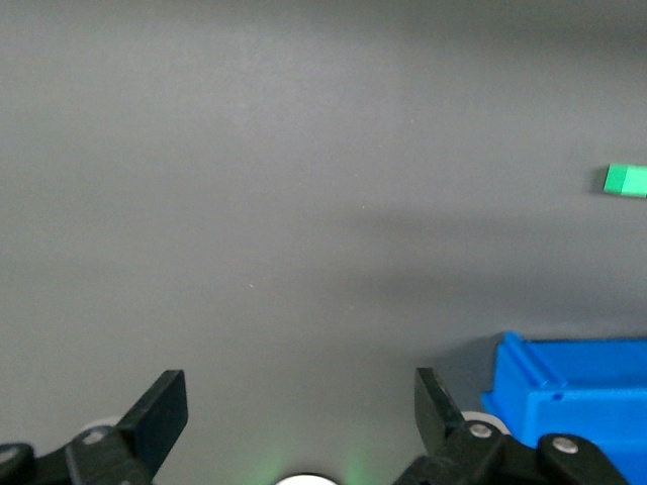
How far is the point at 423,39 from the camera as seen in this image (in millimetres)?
502

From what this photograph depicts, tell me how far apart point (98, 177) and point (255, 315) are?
0.31m

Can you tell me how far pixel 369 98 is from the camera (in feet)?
1.73

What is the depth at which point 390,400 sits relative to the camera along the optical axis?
2.200ft

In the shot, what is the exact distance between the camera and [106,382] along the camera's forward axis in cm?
68.1

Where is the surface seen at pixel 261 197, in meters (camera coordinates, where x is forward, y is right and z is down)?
(0.572, -0.095, -0.072)

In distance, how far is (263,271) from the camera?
1.990ft

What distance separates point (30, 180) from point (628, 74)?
0.84 m

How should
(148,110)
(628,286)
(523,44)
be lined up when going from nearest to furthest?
(523,44) < (148,110) < (628,286)

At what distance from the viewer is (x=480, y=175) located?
0.55 m

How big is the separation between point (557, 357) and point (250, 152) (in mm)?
541

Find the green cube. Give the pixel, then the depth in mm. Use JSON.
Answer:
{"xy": [626, 181], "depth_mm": 518}

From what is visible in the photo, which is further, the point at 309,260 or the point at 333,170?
the point at 309,260

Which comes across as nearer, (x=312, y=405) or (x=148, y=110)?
(x=148, y=110)

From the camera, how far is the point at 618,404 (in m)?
0.64

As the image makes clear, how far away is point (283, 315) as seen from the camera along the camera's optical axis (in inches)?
24.75

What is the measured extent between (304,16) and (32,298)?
0.61 metres

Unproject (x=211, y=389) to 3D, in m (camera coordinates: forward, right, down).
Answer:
(0.678, -0.199, 0.248)
